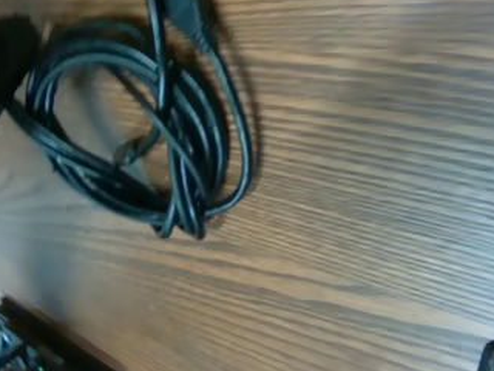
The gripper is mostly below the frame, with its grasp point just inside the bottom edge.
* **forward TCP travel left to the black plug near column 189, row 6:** 11.8 centimetres
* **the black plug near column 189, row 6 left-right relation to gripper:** left
